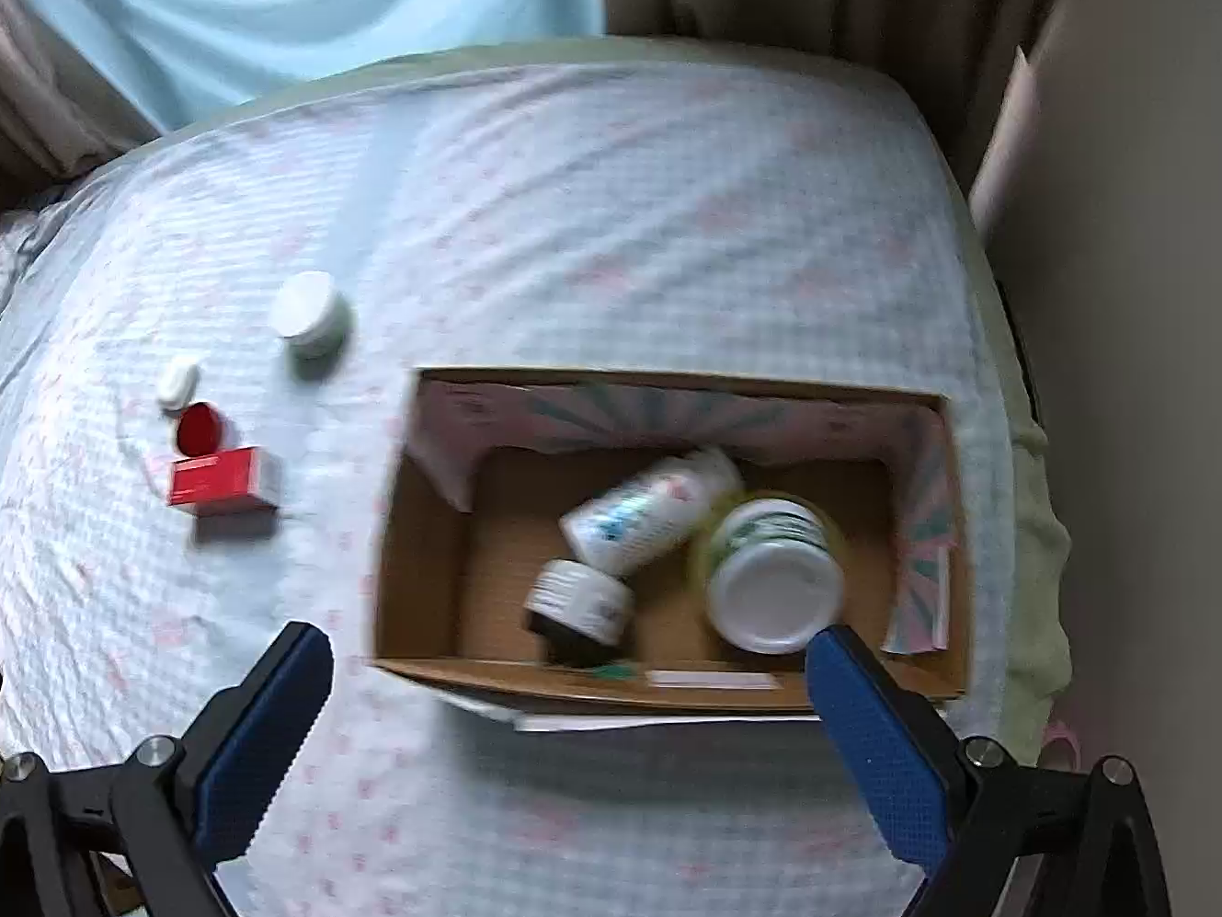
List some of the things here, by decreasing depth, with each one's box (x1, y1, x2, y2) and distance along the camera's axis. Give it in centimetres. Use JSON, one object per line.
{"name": "white round container", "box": [270, 270, 350, 358], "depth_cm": 43.1}
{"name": "red bottle cap", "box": [175, 402, 224, 457], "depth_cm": 42.0}
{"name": "open cardboard box", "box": [373, 369, 971, 729], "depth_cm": 39.4}
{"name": "red small box", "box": [167, 447, 279, 515], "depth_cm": 39.0}
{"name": "white round container", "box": [560, 448, 742, 577], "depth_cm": 32.5}
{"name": "white round container", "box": [525, 560, 633, 665], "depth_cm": 30.8}
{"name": "white round container", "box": [704, 498, 844, 654], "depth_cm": 26.8}

